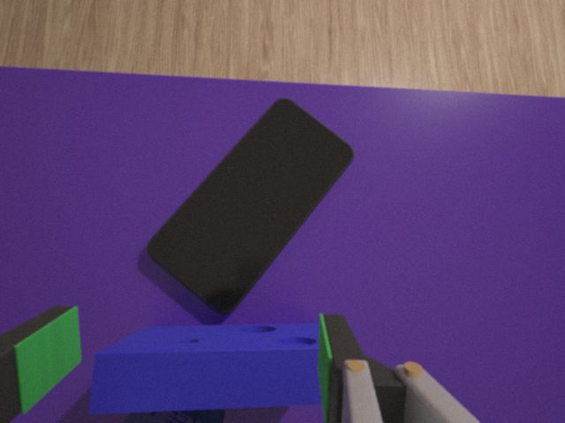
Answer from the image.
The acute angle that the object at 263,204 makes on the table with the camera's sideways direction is 52 degrees.
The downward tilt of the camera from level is 78 degrees.
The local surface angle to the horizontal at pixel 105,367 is 0 degrees.
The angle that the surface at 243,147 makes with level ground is 1 degree.
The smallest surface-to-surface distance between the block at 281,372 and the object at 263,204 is 0.8 centimeters.
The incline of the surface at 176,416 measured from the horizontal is 90 degrees.
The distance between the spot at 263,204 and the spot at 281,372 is 11.5 centimeters.
